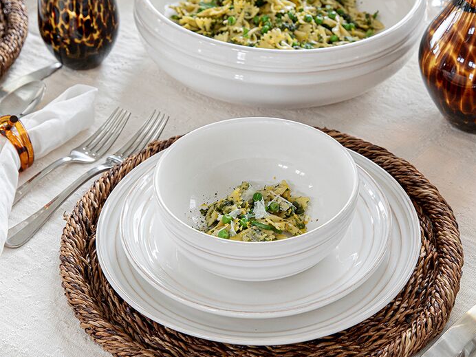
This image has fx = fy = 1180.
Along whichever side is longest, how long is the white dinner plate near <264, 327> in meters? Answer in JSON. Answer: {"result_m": 0.248}
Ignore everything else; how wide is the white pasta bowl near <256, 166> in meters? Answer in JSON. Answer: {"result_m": 0.178}
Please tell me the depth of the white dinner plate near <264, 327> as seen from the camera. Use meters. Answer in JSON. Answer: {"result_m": 0.948}
